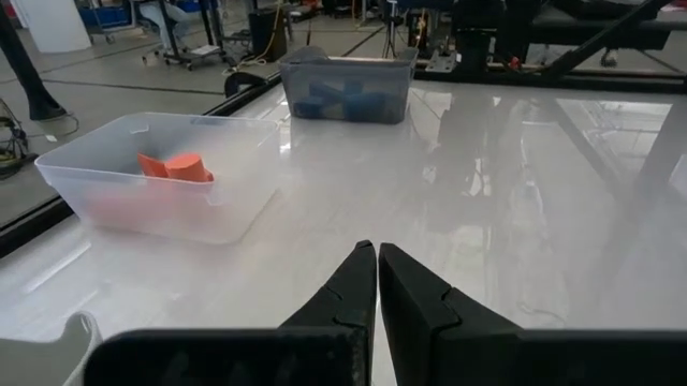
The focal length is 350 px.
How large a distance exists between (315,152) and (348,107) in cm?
10.3

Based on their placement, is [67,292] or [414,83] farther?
[414,83]

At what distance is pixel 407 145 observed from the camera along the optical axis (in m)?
0.368

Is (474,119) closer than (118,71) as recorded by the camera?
Yes

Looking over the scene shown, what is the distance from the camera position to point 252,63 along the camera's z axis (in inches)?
123.31

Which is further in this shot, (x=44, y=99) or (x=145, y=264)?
(x=44, y=99)

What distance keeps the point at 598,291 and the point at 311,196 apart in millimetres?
217

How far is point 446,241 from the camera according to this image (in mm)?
253

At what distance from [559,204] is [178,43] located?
4.172 m

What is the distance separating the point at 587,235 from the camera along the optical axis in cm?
24.7

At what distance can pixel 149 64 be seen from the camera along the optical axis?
344.1cm

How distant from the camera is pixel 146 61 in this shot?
350.7 centimetres

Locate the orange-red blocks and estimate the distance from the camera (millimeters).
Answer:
(175, 167), 293 millimeters

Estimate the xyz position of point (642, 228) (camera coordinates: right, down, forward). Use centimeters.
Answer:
(21.3, 2.4, 24.7)

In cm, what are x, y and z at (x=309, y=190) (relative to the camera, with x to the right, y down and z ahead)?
(-3.4, -0.5, 31.8)

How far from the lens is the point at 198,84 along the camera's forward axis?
2.865 metres

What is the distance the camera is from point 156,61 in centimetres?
347.5

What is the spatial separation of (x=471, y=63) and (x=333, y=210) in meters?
0.397
